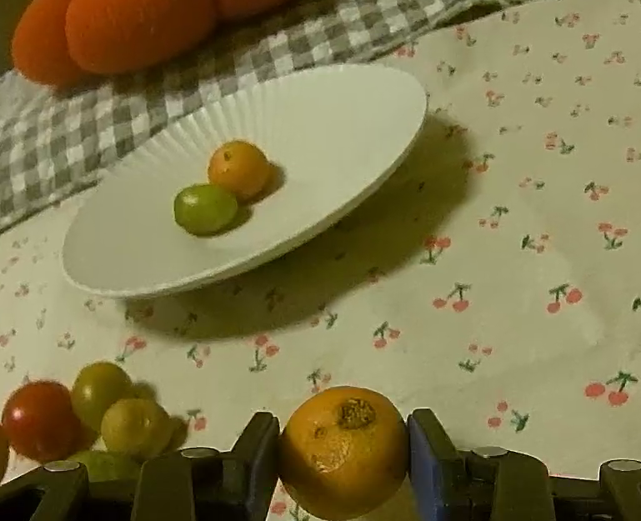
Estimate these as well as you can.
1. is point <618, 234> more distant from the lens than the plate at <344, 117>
no
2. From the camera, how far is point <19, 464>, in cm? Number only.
25.5
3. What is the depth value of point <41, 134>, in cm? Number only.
49.6
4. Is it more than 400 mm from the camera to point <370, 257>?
no
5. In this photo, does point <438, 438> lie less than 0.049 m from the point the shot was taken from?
no
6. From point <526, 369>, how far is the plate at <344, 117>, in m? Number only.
0.206
